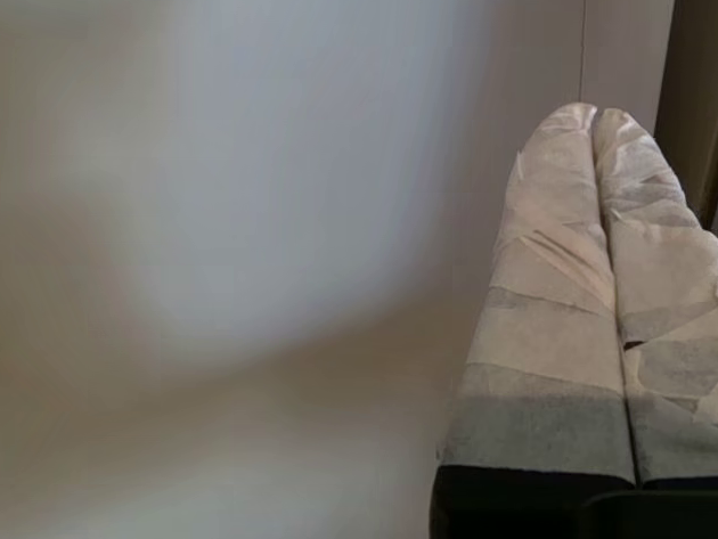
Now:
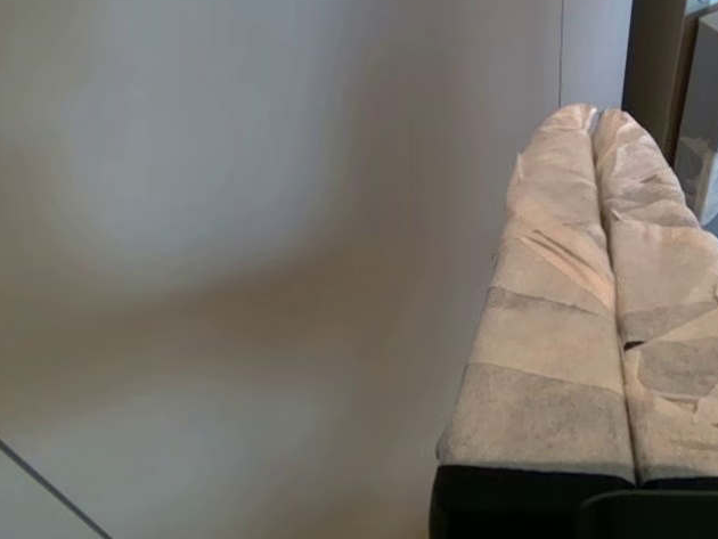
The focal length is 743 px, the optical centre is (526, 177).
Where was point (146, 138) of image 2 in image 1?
[47, 334]
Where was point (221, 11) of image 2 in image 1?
[140, 178]
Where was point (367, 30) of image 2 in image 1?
[337, 172]
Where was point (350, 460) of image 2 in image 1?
out of view
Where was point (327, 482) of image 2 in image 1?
out of view
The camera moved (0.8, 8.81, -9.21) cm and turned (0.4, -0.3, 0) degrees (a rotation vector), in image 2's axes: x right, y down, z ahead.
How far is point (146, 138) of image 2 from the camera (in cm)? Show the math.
In image 1: (47, 334)
Lens distortion: small
Corrected for the turn = (47, 334) rotated by (-0.4, 0.3, 0) degrees = (52, 339)
Disparity in y = 339 - 138 = 201 px
Pixels from centre = 339 - 177 = 162 px
Depth = (focal length * move down - pixels from centre * move ahead) / disparity = (743 * 8.81 - 162 * (-9.21)) / 201 = (6545.83 - (-1492.02)) / 201 = 8037.85 / 201 = 40.0 cm
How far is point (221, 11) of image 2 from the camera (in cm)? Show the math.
In image 1: (140, 178)
Lens distortion: small
Corrected for the turn = (140, 178) rotated by (-0.4, 0.3, 0) degrees = (145, 183)
Disparity in y = 183 - 11 = 172 px
Pixels from centre = 183 - 177 = 6 px
Depth = (focal length * move down - pixels from centre * move ahead) / disparity = (743 * 8.81 - 6 * (-9.21)) / 172 = (6545.83 - (-55.26)) / 172 = 6601.09 / 172 = 38.4 cm
